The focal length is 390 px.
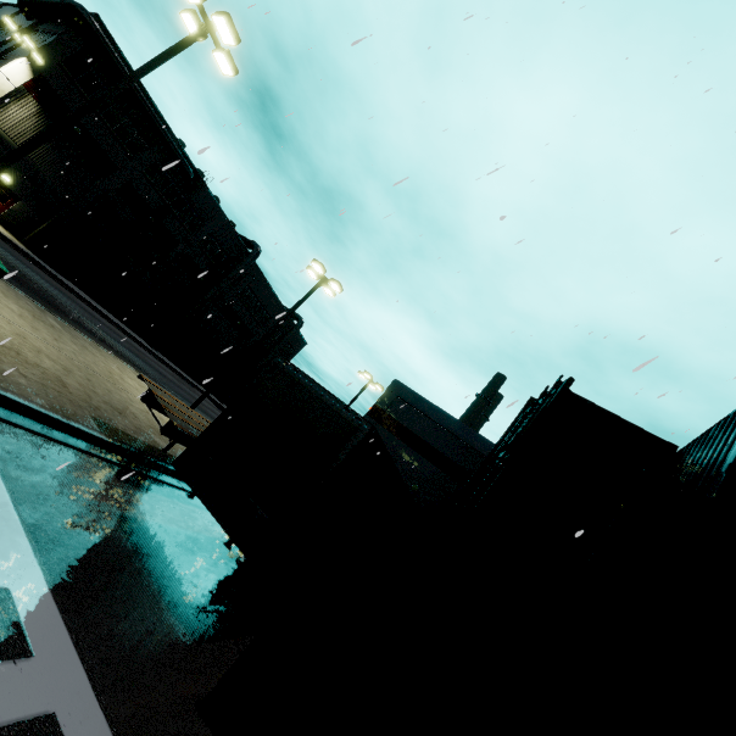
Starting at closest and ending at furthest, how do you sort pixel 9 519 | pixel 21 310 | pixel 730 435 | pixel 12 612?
pixel 12 612 < pixel 9 519 < pixel 730 435 < pixel 21 310

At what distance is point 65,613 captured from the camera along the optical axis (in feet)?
13.9

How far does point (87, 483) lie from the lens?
23.2 ft

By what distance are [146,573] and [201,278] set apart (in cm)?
4099

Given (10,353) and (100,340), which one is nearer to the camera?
(10,353)

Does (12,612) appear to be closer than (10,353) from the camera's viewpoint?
Yes

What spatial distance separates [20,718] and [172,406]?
288 inches

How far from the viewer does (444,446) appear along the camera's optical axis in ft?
84.9

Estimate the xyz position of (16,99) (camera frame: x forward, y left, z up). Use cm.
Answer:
(2592, 2356, 1794)

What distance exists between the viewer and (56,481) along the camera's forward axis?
6336 millimetres

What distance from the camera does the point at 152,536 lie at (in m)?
7.27

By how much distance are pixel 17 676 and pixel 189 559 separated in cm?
447

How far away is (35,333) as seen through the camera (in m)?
11.6

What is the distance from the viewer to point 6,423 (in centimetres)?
666

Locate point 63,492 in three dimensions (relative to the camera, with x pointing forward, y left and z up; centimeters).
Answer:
(623, 491, -202)

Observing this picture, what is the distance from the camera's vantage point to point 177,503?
9626 millimetres

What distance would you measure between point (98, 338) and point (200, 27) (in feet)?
54.1

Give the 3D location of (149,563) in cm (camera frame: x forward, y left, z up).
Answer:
(641, 363, -324)

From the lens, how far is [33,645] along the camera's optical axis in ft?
12.0

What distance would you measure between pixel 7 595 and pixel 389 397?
82.0 feet

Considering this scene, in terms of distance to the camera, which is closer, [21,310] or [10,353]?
[10,353]

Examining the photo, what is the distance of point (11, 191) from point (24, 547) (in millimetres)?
35231

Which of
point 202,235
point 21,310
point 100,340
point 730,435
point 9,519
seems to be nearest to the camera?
point 9,519
